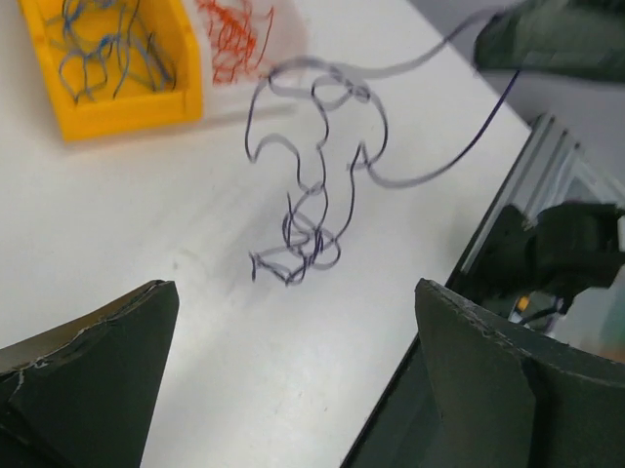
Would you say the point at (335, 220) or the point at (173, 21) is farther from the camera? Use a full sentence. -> Of the point at (335, 220) and the point at (173, 21), the more distant from the viewpoint is the point at (335, 220).
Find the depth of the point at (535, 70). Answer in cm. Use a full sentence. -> The point at (535, 70) lies at roughly 17.3 cm from the camera.
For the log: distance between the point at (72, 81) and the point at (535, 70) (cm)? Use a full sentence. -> From the point at (72, 81) to the point at (535, 70) it is 37.1 cm.
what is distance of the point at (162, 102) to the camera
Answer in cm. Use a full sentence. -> Judging by eye, the point at (162, 102) is 36.3 cm from the camera.
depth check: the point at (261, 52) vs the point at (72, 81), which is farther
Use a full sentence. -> Of the point at (261, 52) and the point at (72, 81), the more remote from the camera is the point at (261, 52).
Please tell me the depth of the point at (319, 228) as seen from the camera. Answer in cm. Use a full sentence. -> The point at (319, 228) sits 44.2 cm from the camera.
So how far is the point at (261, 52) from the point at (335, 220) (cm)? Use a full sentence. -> The straight-line distance between the point at (261, 52) and the point at (335, 220) is 19.4 cm.
